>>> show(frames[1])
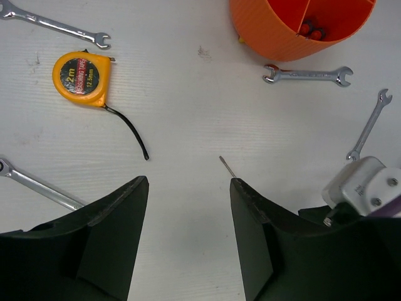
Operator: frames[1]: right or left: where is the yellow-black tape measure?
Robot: Left.
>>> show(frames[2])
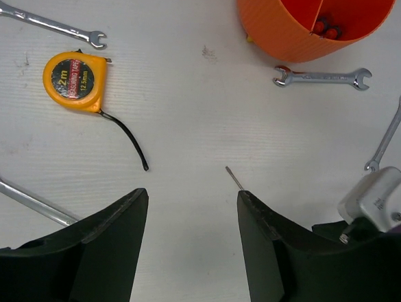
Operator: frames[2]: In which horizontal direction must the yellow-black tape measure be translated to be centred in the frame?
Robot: Right.
